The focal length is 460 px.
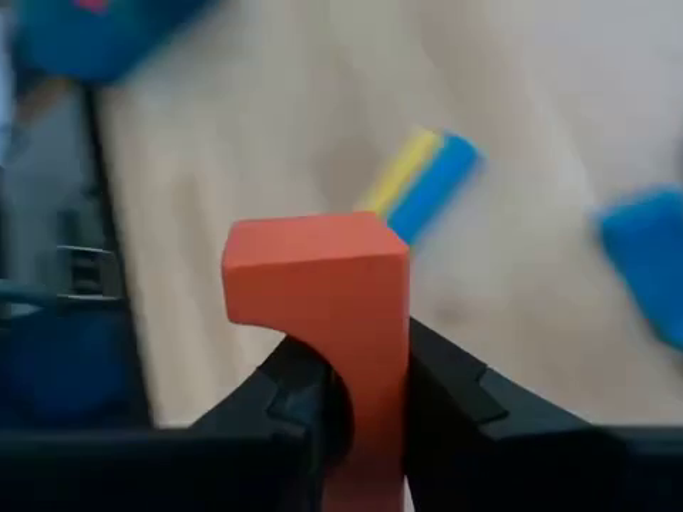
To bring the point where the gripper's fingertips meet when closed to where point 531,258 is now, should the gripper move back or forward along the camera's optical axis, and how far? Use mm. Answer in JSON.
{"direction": "forward", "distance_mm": 131}

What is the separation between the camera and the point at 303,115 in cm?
31.0

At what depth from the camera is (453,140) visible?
0.786ft

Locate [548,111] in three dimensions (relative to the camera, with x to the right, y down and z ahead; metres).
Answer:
(0.105, -0.074, 0.243)

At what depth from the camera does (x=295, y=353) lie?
0.259 feet

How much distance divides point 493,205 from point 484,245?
0.022m

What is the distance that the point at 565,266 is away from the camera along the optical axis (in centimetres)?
23.4

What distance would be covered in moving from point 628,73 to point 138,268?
1.142 ft

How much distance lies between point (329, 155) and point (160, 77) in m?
0.188

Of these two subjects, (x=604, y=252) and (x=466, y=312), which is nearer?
(x=604, y=252)

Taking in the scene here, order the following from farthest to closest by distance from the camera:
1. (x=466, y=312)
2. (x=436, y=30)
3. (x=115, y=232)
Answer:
(x=115, y=232), (x=436, y=30), (x=466, y=312)

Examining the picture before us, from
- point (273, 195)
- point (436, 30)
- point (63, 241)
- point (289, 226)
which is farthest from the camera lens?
point (63, 241)

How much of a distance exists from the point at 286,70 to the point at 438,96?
0.371 ft

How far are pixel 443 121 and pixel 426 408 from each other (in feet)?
0.725

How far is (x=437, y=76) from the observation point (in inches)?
10.69

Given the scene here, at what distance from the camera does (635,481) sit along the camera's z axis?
3.7cm

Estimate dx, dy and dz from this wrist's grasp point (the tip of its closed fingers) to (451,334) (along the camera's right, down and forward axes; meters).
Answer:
(0.057, 0.024, 0.144)

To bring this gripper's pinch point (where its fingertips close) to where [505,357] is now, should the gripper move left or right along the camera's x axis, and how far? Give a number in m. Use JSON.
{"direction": "right", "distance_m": 0.081}

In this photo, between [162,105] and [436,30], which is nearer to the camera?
[436,30]

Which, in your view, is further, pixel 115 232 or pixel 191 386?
pixel 115 232

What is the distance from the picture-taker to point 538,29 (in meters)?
0.249

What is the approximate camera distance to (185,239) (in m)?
0.348

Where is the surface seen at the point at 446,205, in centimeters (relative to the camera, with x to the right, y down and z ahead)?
(5.6, -2.8, 25.6)

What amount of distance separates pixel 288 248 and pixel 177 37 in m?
0.375

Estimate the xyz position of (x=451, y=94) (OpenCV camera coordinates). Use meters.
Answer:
(0.062, -0.092, 0.267)

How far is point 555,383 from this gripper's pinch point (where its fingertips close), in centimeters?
16.3

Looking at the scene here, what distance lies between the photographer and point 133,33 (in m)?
0.361
